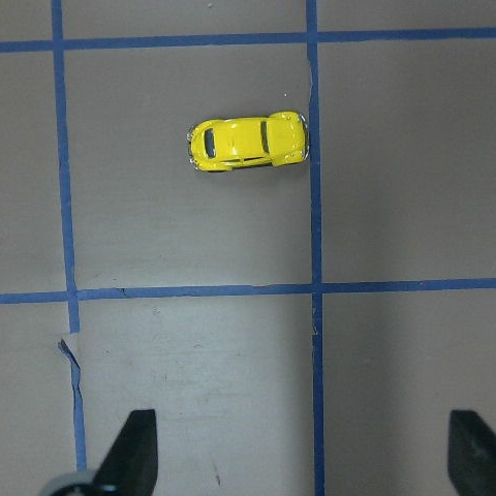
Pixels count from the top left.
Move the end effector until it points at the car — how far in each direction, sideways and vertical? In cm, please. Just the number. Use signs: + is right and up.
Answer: -4.9, +11.9
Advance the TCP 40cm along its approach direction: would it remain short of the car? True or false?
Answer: false
